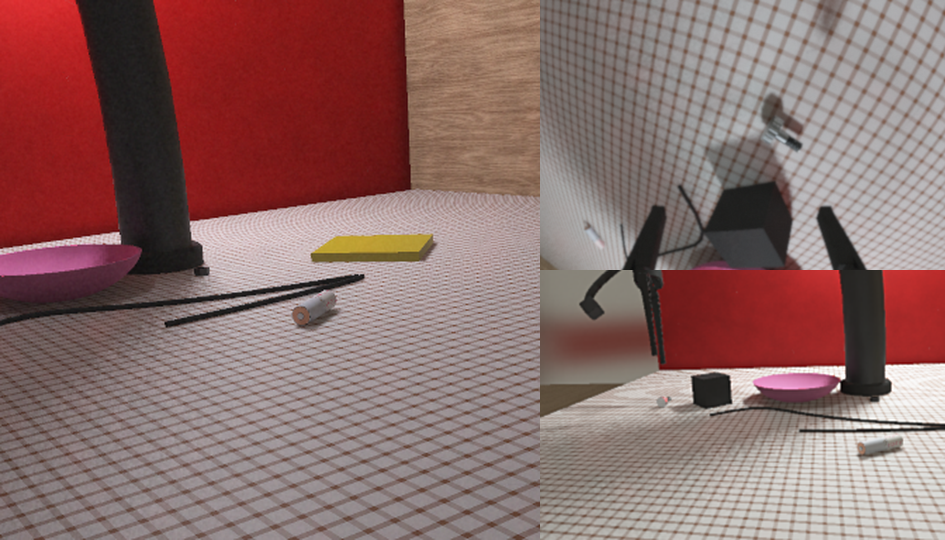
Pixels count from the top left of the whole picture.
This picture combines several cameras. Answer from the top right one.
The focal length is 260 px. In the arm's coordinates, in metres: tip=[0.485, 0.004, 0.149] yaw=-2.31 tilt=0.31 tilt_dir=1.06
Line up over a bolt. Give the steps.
Bolt: pixel (780, 135)
Spot straight below the gripper: (767, 140)
Offset right in the picture ≈ 0.007 m
Offset up in the picture ≈ 0.002 m
Picture right, in the arm's axes = (cos(yaw), sin(yaw)) = (cos(-2.31), sin(-2.31)) = (-0.674, -0.739)
Picture up, in the arm's axes = (-sin(yaw), cos(yaw)) = (0.739, -0.674)
Move = offset right × picture right + offset up × picture up = 0.007 × (-0.674, -0.739) + 0.002 × (0.739, -0.674) = (-0.003, -0.007) m
New position = tip + move = (0.485, 0.004) + (-0.003, -0.007) = (0.482, -0.003) m
Length of the move = √((-0.003)² + (-0.007)²) = 0.008 m
Lined up already (within 0.02 m)? 0.008 < 0.02, so yes
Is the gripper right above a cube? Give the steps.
Cube: pixel (751, 226)
Spot straight below the gripper: (767, 140)
Offset right in the picture ≈ 0.000 m
Offset up in the picture ≈ -0.054 m
Picture right, in the arm's axes = (cos(yaw), sin(yaw)) = (cos(-2.31), sin(-2.31)) = (-0.674, -0.739)
Picture up, in the arm's axes = (-sin(yaw), cos(yaw)) = (0.739, -0.674)
Move = offset right × picture right + offset up × picture up = 0.000 × (-0.674, -0.739) + (-0.054) × (0.739, -0.674) = (-0.040, 0.036) m
New position = tip + move = (0.485, 0.004) + (-0.040, 0.036) = (0.445, 0.040) m
Length of the move = √((-0.040)² + 0.036²) = 0.054 m
Lined up (within 0.02 m)? 0.054 ≥ 0.02, so no
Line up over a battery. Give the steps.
Battery: pixel (594, 236)
Spot straight below the gripper: (767, 140)
Offset right in the picture ≈ -0.258 m
Offset up in the picture ≈ -0.261 m
Picture right, in the arm's axes = (cos(yaw), sin(yaw)) = (cos(-2.31), sin(-2.31)) = (-0.674, -0.739)
Picture up, in the arm's axes = (-sin(yaw), cos(yaw)) = (0.739, -0.674)
Move = offset right × picture right + offset up × picture up = -0.258 × (-0.674, -0.739) + (-0.261) × (0.739, -0.674) = (-0.019, 0.367) m
New position = tip + move = (0.485, 0.004) + (-0.019, 0.367) = (0.466, 0.371) m
Length of the move = √((-0.019)² + 0.367²) = 0.367 m
Lined up already (within 0.02 m)? 0.367 ≥ 0.02, so no
